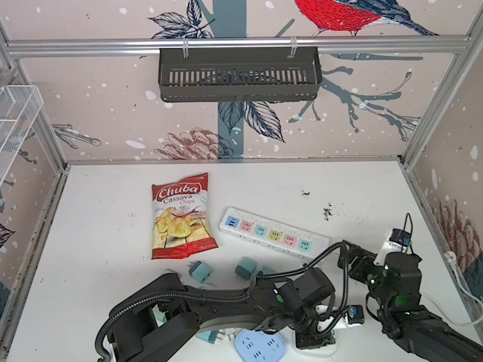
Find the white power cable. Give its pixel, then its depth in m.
(451, 256), 1.020 m
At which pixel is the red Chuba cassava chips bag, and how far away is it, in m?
(182, 225), 1.009 m
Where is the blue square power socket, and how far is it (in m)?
(259, 351), 0.813 m
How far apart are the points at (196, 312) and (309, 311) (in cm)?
32.2
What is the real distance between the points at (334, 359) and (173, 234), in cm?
50.3
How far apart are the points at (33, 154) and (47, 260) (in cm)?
33.0
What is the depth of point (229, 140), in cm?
122.6
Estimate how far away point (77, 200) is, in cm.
114.6
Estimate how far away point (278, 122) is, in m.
1.18
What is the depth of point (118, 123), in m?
1.16
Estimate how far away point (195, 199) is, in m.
1.06
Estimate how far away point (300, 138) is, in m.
1.22
